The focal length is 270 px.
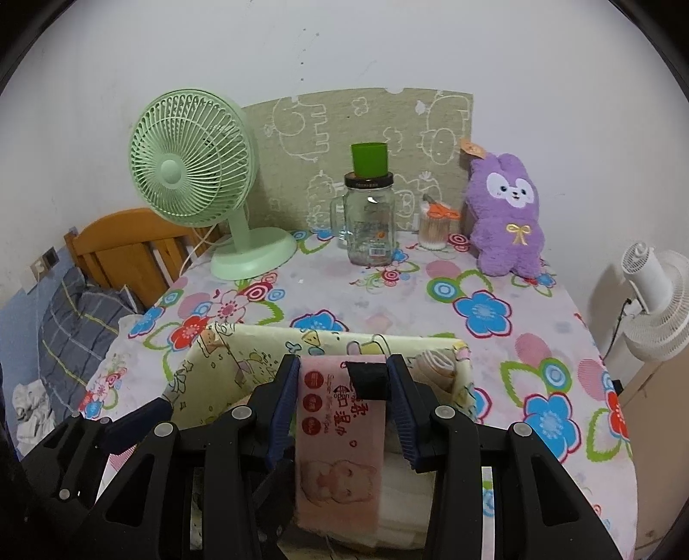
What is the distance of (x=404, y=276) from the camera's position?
0.388 meters

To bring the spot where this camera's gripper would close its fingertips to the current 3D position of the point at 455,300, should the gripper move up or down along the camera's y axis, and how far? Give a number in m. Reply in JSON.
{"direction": "up", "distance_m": 0.030}

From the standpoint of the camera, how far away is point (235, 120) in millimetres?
250

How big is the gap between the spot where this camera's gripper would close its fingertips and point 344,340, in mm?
46

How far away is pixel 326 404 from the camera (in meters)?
0.109

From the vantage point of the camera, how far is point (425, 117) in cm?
37.1

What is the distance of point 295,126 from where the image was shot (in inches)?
16.59

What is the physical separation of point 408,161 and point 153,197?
437 mm

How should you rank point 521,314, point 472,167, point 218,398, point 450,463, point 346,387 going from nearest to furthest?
point 450,463
point 346,387
point 218,398
point 521,314
point 472,167

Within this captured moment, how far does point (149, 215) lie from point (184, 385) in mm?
633

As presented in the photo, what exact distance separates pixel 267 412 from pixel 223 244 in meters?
0.491

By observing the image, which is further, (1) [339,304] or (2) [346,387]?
(1) [339,304]

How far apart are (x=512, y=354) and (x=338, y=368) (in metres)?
0.240

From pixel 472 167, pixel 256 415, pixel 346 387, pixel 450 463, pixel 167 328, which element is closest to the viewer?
pixel 450 463

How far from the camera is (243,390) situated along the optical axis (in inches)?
8.58

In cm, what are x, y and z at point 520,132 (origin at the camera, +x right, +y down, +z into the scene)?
(32.8, -30.0, 33.7)

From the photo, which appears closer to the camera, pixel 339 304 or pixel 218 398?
pixel 218 398

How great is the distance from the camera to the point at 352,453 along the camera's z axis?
101mm

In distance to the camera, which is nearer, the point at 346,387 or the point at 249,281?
the point at 346,387

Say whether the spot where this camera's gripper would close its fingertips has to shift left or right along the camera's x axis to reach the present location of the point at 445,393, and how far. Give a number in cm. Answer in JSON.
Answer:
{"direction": "right", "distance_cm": 6.5}

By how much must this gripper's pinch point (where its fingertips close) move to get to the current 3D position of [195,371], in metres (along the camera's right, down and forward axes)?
(-0.109, 0.019, 0.039)

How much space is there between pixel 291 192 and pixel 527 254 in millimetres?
452

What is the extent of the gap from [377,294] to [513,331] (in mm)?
190

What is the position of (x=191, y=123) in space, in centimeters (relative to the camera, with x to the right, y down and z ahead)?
(-18.3, -20.8, 23.3)

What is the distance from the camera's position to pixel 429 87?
0.334 m

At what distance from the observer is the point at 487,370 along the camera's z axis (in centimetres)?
24.4

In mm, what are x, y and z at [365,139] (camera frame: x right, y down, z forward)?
(42, -281, 420)
